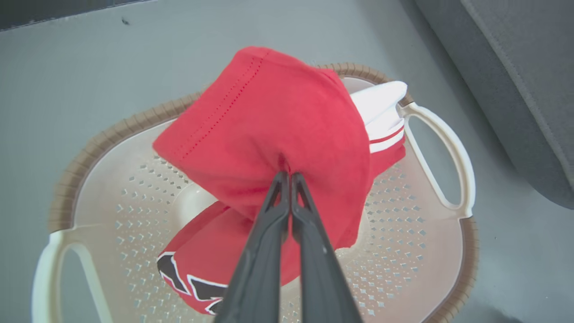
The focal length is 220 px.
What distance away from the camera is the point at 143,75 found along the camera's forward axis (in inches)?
11.23

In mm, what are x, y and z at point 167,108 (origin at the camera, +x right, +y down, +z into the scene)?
(-94, -50, 166)

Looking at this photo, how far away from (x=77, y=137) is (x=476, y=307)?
0.657 m

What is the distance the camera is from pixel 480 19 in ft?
0.998

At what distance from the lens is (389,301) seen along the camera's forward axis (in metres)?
0.191

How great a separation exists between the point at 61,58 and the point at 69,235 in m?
0.285

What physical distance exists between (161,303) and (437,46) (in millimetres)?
605

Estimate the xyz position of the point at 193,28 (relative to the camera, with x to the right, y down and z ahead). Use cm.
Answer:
(-14.0, -21.4, 31.1)

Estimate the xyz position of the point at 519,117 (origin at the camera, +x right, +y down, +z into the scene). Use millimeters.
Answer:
(355, -85, 313)

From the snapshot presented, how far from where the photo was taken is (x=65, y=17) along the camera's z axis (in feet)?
0.886

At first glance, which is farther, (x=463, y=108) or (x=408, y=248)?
(x=463, y=108)

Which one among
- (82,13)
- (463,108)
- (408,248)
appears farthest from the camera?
(463,108)

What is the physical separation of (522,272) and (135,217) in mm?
641

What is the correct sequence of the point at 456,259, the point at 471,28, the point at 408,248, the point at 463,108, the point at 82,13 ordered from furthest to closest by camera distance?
the point at 463,108 > the point at 471,28 > the point at 82,13 > the point at 408,248 > the point at 456,259

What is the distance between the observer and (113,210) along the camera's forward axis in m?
0.170

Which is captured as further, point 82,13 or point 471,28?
point 471,28

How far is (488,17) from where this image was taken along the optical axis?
295mm

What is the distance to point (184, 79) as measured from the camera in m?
0.298

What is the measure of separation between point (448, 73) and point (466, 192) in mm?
358

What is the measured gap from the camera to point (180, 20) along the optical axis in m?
0.308

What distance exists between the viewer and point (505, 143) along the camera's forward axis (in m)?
0.357

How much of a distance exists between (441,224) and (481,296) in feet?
0.972

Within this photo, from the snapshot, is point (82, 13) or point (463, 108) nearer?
point (82, 13)
